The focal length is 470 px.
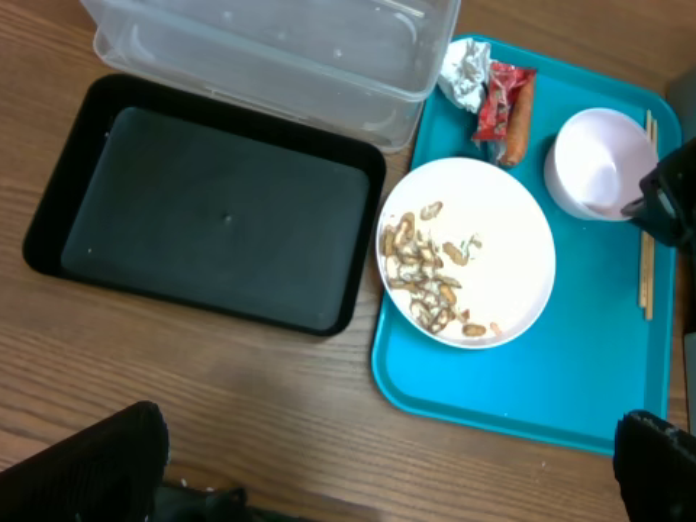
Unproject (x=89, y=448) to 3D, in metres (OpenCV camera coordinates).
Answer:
(-0.040, 0.029, 0.077)

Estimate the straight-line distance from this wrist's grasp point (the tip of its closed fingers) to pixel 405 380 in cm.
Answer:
35.3

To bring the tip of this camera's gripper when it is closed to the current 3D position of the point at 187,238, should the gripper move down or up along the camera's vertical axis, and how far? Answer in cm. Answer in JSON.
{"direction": "up", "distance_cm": 5.5}

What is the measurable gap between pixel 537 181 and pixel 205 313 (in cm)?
36.3

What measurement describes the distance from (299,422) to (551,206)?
0.338 metres

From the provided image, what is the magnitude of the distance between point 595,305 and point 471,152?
207 mm

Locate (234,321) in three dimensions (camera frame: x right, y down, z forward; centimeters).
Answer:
(-10.1, 5.4, 43.5)

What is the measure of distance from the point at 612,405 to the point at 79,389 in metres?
0.492

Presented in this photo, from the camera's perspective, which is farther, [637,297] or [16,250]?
[637,297]

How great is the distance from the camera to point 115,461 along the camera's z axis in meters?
0.082

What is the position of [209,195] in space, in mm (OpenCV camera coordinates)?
(-129, -62, 458)

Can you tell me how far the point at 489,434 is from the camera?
0.433 meters

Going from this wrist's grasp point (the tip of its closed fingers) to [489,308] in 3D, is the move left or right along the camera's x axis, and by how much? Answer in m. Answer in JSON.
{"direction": "right", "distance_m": 0.129}

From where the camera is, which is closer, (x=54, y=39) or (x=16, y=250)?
(x=16, y=250)

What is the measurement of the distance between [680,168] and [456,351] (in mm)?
250

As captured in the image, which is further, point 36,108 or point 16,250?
point 36,108

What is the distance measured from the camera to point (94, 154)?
452mm

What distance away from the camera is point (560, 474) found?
1.412 feet

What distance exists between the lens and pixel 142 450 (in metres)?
0.091

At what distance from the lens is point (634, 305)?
475 millimetres

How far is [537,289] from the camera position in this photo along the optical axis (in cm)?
44.8

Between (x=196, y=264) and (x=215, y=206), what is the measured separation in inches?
2.27

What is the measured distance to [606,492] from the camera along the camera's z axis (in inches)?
16.95

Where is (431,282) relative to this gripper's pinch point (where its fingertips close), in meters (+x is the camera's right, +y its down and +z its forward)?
(0.071, -0.014, 0.343)

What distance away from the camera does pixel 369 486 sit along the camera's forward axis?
1.358 feet
